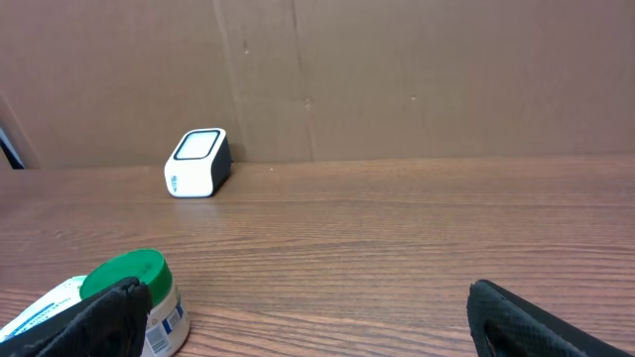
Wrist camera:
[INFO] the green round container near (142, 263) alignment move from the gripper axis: 150 mm to the left, then 112 mm down
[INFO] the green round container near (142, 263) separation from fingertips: 239 mm
